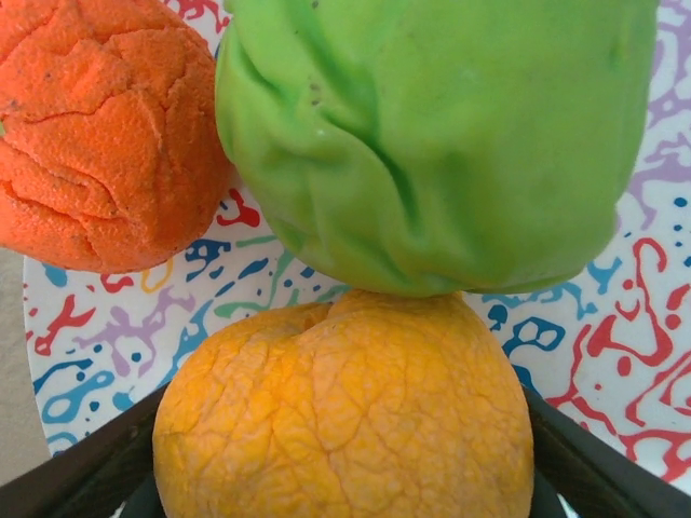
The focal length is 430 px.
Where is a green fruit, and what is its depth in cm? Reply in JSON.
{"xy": [425, 146], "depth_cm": 4.7}
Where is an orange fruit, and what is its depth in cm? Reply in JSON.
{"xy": [370, 405], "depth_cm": 6.2}
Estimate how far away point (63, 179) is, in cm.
6.8
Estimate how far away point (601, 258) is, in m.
0.100
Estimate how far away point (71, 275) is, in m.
0.125
